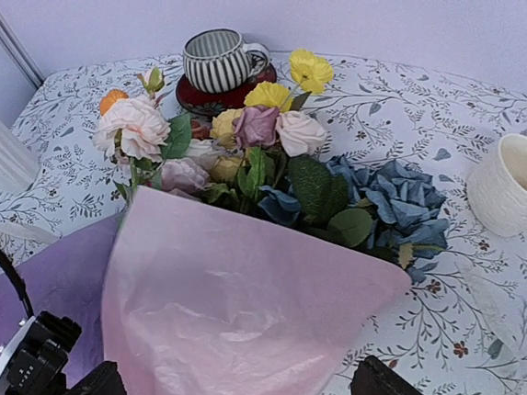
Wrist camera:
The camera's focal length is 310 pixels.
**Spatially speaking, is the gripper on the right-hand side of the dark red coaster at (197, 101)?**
Yes

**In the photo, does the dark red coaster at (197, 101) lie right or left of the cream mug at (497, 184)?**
Left

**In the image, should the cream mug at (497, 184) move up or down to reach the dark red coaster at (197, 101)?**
Up

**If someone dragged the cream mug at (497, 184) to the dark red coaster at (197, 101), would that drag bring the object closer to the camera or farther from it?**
Farther

